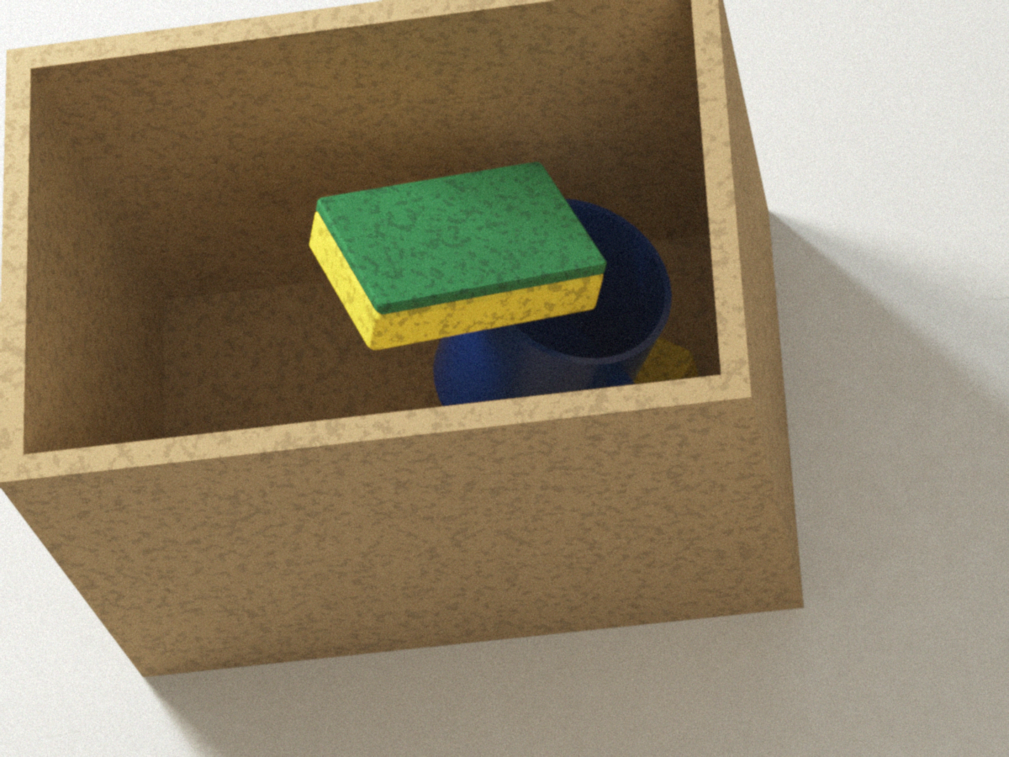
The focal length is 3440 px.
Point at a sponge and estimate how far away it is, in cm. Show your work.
Location: (456, 255)
Edges: (329, 277), (584, 229)
Apparent size = sqrt((584 - 329)^2 + (277 - 229)^2) = 259 px
Real size: about 10.8 cm
Distance = focal length * real size / apparent size = 3440 * 10.8 / 259 = 143.4 cm
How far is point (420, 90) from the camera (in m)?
1.469
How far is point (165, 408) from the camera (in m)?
1.607
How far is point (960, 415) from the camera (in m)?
1.540
